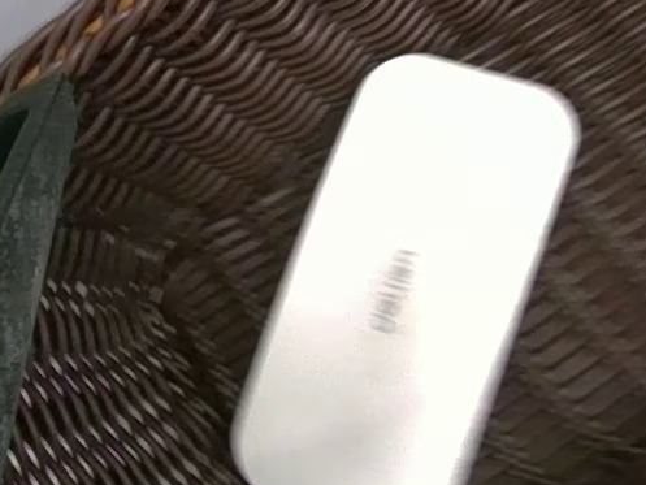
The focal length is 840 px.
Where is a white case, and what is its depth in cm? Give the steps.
Position in the image: (413, 260)
Opposite edges: (289, 264), (511, 337)
Span in the image = √((511 - 289)² + (337 - 264)²) = 234 px
Actual span ≈ 6.2 cm
Depth = focal length · actual span / span in the image = 840 · 6.2 / 234 = 22.3 cm
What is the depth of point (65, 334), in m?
0.250
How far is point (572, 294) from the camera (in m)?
0.246
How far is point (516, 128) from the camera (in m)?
0.224
